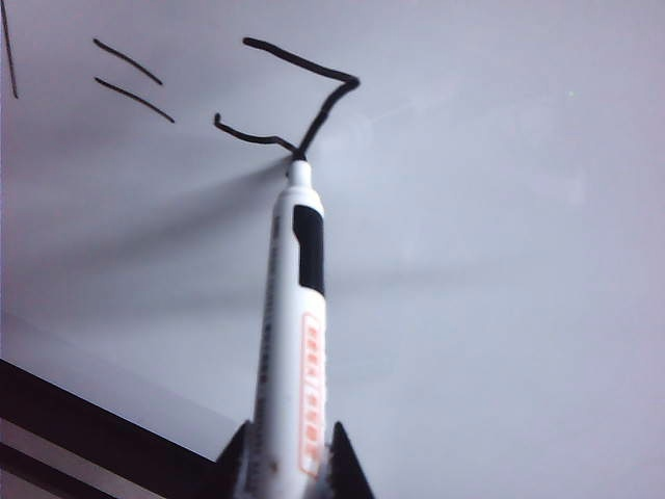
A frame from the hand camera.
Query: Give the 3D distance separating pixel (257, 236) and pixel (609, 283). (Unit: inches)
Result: ~4.9 in
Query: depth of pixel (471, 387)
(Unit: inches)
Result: ~8.2 in
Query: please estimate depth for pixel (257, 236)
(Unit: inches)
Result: ~7.5 in
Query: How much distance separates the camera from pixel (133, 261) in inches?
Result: ~9.0 in
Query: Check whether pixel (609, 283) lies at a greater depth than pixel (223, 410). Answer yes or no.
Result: no
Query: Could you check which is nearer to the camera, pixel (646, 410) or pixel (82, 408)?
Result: pixel (646, 410)
